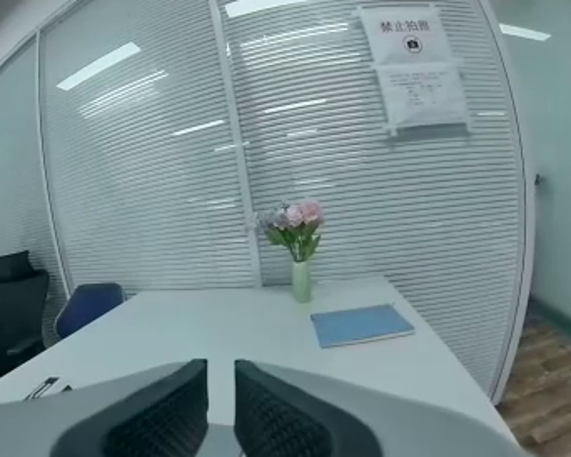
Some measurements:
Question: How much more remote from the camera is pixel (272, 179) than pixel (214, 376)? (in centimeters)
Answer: 47.1 cm

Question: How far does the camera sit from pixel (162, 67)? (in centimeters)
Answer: 86.1 cm

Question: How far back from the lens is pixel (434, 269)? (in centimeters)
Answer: 88.8 cm

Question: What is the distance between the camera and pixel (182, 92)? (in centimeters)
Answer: 87.2 cm

